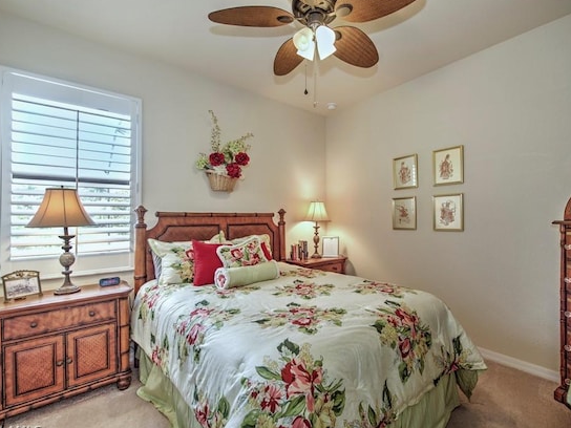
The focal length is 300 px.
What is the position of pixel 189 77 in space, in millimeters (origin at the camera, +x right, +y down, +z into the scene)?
(-956, -1380, 3068)

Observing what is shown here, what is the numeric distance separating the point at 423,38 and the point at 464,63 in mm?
607

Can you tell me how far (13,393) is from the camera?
73.9 inches

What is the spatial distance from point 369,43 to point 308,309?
1.65 metres

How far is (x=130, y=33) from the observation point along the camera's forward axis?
2459 millimetres

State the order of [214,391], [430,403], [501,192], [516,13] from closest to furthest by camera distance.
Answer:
[214,391], [430,403], [516,13], [501,192]

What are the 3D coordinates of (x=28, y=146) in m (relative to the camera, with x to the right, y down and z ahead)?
(-1.87, -0.50, 2.30)

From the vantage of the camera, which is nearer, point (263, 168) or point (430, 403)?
point (430, 403)

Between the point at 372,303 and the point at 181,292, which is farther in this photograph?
the point at 181,292

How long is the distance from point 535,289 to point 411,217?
47.5 inches

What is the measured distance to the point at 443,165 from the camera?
2.84m

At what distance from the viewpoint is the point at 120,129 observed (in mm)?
2691

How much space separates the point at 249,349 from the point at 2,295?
2.07 m

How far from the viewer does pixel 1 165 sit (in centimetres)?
221

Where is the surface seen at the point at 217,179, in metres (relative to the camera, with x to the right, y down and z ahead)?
(-0.69, -0.35, 3.13)

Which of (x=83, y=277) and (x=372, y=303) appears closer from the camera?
(x=372, y=303)

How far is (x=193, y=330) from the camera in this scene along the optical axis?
5.12 feet

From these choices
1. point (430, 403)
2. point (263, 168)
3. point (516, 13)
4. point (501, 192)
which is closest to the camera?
point (430, 403)

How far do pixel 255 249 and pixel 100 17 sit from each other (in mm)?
2094

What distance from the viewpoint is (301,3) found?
156 cm

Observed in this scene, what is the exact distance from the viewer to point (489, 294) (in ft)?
8.27

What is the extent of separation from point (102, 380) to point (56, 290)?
2.39ft

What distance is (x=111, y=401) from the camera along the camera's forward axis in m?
2.09
